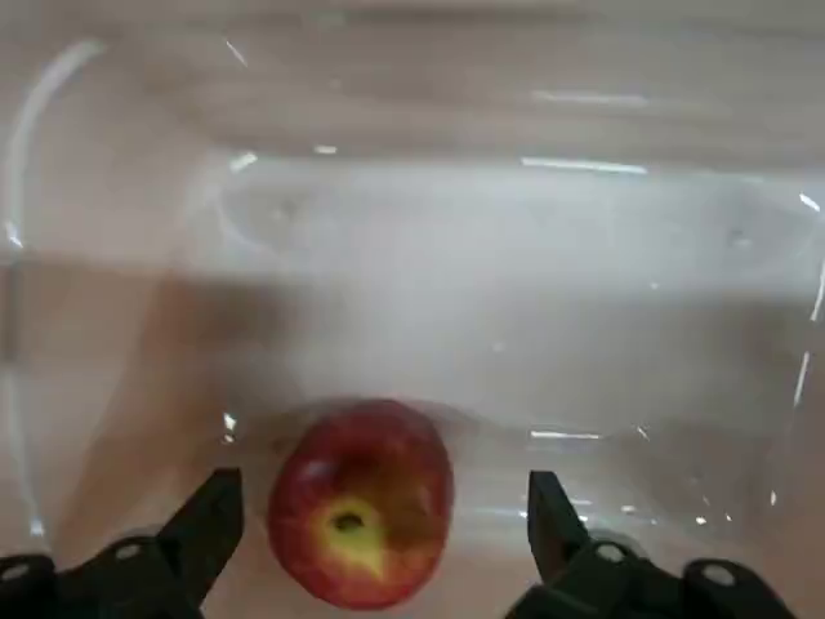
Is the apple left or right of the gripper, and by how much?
Left by 1.3 cm
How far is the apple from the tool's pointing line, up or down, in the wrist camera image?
Down by 2.7 cm
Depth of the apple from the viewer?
About 18.4 cm
